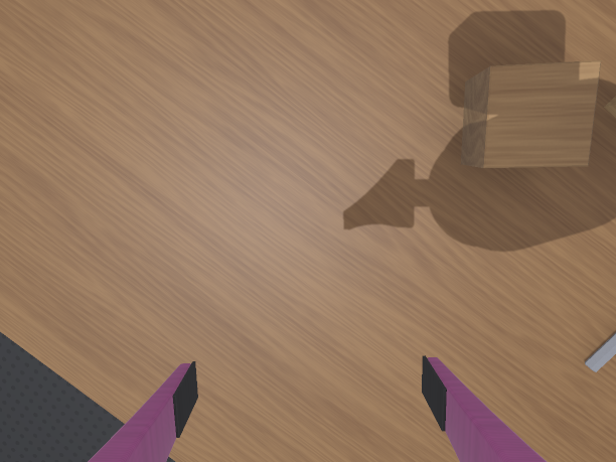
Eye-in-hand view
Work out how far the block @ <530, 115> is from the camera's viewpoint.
I'd estimate 18.7 centimetres.

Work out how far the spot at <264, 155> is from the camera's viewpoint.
I'd estimate 25.6 centimetres.

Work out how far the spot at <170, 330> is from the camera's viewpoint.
I'd estimate 29.2 centimetres.

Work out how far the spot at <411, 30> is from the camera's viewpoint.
I'd estimate 22.9 centimetres.

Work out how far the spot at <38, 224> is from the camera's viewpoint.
I'd estimate 28.8 centimetres.

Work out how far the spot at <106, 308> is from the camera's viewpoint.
I'd estimate 29.5 centimetres.

